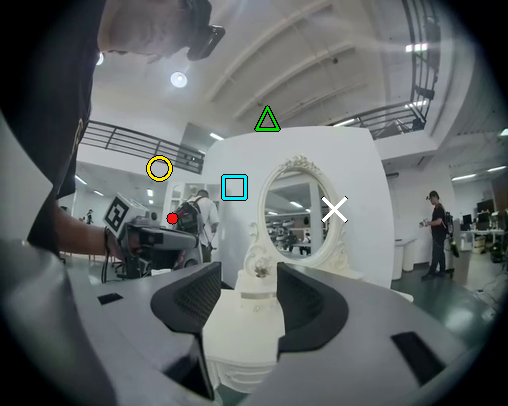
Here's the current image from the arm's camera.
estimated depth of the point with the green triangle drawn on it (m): 4.3
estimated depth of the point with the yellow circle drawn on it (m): 2.9
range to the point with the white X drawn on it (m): 0.7
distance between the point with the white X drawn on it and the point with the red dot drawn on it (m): 2.3
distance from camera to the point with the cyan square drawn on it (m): 2.1
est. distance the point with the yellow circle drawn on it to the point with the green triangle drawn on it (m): 4.4
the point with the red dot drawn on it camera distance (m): 1.9
